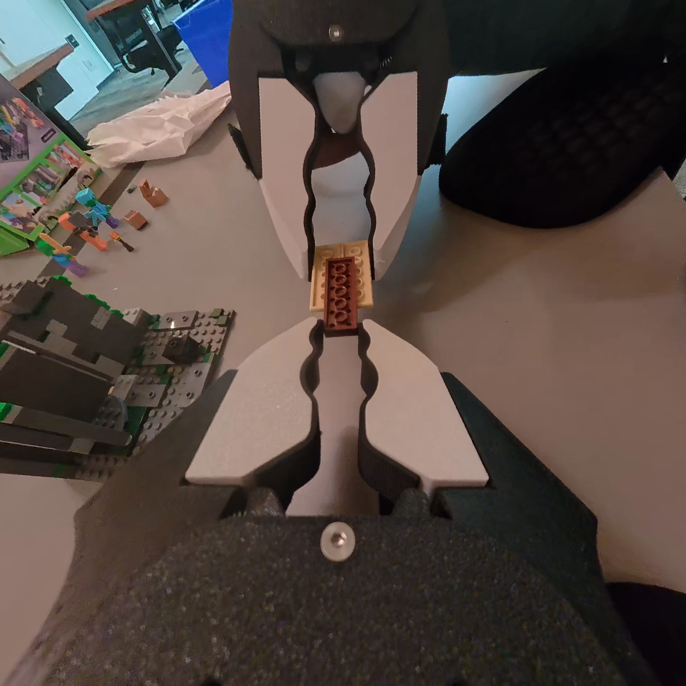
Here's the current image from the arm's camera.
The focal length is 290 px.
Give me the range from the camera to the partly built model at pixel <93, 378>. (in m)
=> 0.200 meters
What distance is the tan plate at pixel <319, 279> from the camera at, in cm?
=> 15.6 centimeters
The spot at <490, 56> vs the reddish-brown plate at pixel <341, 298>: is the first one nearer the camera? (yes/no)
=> no
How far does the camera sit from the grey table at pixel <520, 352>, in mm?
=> 157 millimeters
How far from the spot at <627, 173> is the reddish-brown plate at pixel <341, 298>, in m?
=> 0.196 meters
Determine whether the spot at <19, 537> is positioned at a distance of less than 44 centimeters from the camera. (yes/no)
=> yes
